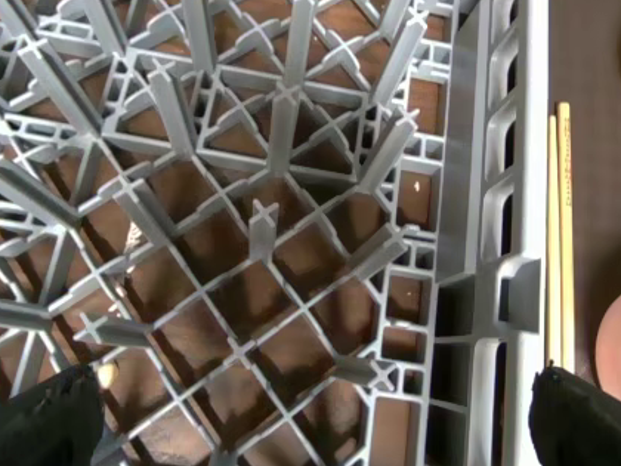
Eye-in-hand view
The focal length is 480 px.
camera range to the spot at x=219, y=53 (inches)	11.9
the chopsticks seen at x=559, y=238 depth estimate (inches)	11.5
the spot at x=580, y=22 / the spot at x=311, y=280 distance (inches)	10.7
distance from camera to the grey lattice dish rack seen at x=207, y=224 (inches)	10.9
